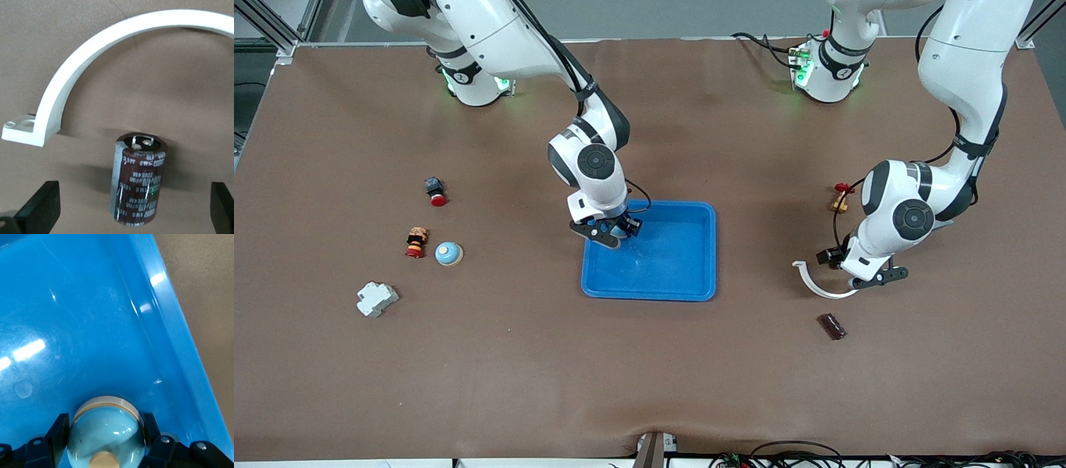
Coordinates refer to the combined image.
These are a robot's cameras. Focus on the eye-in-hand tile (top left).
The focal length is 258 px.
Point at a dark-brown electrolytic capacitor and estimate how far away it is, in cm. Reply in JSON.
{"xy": [137, 179], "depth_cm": 13.8}
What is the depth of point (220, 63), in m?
0.146
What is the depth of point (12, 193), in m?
0.182
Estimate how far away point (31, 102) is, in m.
0.163
